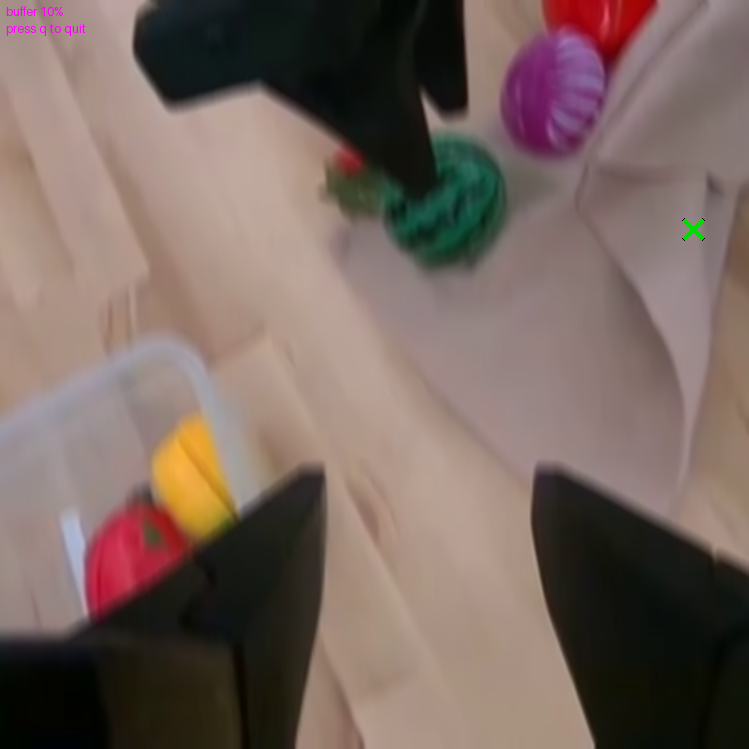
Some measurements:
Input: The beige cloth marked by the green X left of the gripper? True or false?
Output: false
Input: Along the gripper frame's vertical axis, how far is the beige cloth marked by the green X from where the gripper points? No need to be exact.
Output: up: 0.01m
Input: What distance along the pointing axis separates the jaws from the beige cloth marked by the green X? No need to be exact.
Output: approximately 0.22m
